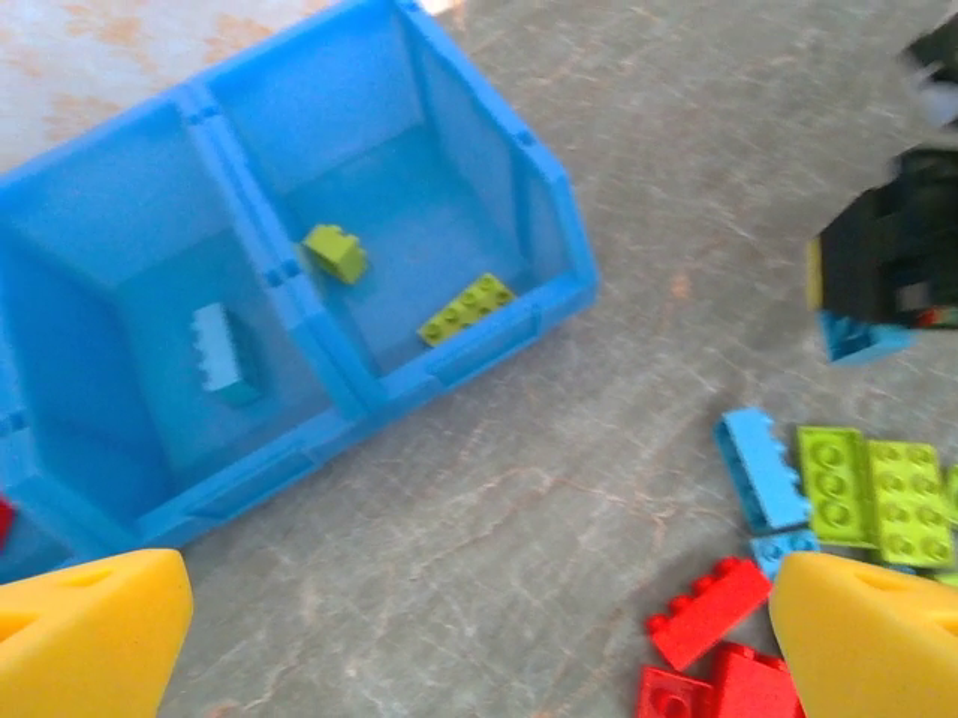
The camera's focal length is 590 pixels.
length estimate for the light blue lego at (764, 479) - 2.5 inches
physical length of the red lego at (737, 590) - 2.5 inches
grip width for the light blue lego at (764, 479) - 1.2 inches
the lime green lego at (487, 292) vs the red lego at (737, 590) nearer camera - the red lego
